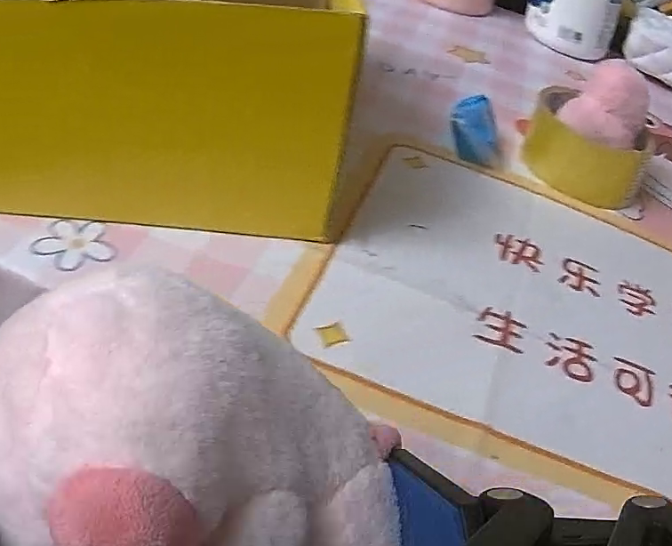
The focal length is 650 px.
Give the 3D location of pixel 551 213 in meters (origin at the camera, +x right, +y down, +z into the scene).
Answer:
(0.132, -0.036, 0.387)

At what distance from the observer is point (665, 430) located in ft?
0.91

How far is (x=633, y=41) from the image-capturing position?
0.59 metres

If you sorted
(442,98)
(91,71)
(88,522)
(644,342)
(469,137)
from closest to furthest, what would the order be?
(88,522), (91,71), (644,342), (469,137), (442,98)

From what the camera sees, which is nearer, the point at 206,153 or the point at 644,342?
the point at 206,153

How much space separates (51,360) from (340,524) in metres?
0.05

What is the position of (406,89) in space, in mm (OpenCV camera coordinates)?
(55, -133, 474)

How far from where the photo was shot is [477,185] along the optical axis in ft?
1.29

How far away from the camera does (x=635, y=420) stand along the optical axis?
280 mm

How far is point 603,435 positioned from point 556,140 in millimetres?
196

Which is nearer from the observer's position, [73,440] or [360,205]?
[73,440]

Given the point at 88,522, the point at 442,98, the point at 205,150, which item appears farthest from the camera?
the point at 442,98

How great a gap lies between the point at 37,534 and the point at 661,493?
0.26m

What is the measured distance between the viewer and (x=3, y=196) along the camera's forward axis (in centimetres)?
29.4

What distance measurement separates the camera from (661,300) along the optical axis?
348mm

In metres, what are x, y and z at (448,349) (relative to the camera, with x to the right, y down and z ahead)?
(0.050, 0.033, 0.290)

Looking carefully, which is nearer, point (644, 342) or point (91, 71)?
point (91, 71)

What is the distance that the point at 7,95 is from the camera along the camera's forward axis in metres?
0.26

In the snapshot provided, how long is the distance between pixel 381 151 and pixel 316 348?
166 mm

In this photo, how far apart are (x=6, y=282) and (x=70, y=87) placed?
9.7 centimetres

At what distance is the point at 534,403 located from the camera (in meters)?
0.28

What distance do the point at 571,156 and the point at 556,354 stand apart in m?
0.15

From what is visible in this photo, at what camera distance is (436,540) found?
0.10 meters
